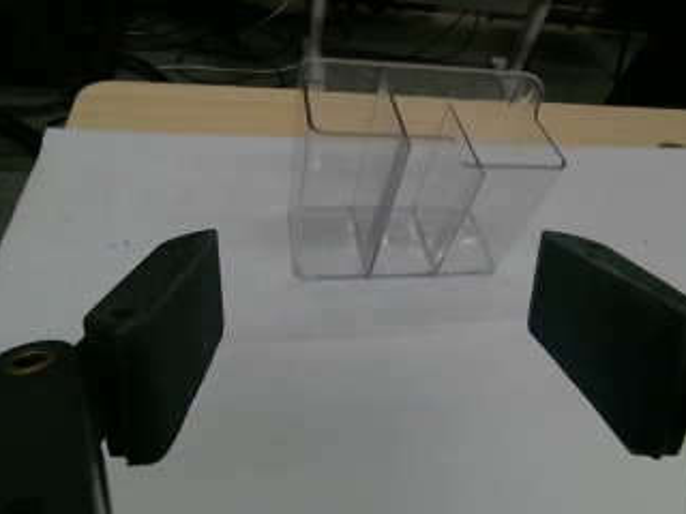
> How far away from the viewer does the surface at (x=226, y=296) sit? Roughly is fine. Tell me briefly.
The depth of the surface at (x=226, y=296) is 252 millimetres.
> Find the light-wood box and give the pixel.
I can't answer that: there isn't a light-wood box in the photo.
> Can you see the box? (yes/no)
yes
